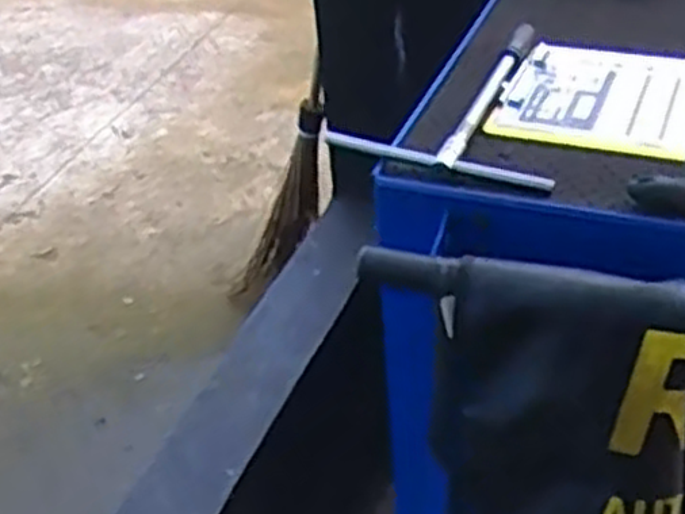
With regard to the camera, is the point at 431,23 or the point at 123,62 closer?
the point at 431,23

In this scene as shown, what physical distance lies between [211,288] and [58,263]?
0.36m

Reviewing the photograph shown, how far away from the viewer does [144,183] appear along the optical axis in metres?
2.56

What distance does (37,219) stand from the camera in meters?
2.45

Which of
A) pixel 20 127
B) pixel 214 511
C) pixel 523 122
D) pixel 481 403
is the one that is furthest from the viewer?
pixel 20 127

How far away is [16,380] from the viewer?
205.6cm

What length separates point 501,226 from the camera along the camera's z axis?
36.26 inches

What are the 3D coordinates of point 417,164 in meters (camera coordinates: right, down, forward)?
(0.074, -0.092, 0.940)

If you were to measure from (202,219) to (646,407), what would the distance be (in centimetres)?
166.2

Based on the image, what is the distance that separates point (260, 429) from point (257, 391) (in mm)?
68

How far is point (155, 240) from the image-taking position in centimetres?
228.8

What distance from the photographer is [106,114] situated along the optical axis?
107.48 inches

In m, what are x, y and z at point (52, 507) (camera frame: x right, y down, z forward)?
(-0.540, 0.466, 1.805)

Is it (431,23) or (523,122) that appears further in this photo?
(431,23)

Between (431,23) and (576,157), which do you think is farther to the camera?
(431,23)

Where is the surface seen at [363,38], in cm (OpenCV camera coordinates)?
(3.4, -35.5, 153.2)

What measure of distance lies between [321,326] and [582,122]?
606 mm

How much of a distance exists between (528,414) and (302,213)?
112.9cm

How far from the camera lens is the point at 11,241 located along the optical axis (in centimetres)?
243.8

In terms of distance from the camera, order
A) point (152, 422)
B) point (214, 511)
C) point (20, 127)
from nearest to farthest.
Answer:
point (214, 511) < point (152, 422) < point (20, 127)

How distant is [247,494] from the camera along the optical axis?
4.289 feet

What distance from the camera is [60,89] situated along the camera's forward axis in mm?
2833

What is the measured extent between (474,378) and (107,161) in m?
1.87
